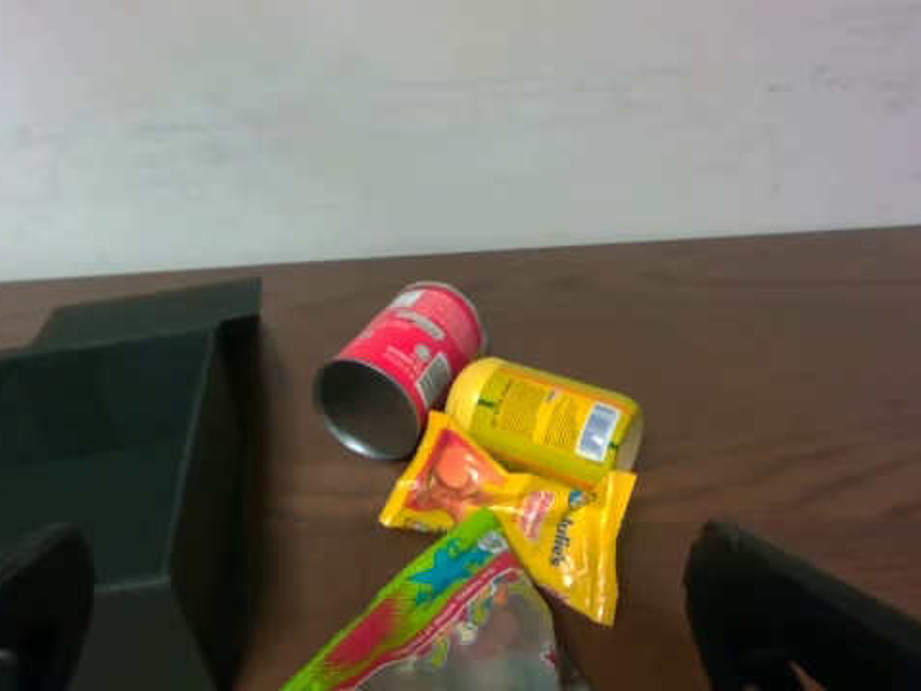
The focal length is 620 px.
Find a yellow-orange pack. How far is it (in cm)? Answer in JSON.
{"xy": [511, 509], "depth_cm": 27.9}
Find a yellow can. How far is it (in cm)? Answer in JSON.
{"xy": [551, 415], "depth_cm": 30.2}
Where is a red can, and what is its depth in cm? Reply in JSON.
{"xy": [396, 365], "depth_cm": 33.9}
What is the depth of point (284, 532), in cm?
32.6
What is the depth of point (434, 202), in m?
0.595
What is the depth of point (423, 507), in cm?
30.8
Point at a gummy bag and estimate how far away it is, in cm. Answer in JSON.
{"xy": [455, 624], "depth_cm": 23.3}
